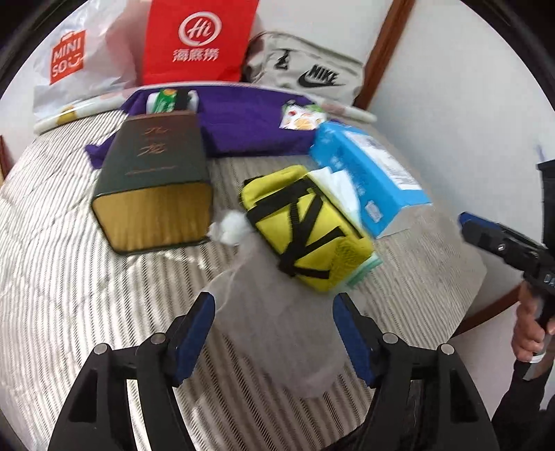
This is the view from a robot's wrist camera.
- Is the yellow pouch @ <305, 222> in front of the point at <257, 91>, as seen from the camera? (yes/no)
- Yes
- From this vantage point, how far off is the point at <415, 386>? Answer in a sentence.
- From where the picture was taken, the point at <415, 386> is about 129 millimeters away.
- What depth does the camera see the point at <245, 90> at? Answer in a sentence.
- Along the camera's viewing axis, the point at <245, 90> is 337 millimeters out.
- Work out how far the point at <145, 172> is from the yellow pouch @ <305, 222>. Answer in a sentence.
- From the point at <145, 172> to the yellow pouch @ <305, 222> it is 117 millimeters.
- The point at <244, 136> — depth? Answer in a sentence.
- From where the picture was taken, the point at <244, 136> is about 220 millimeters away.
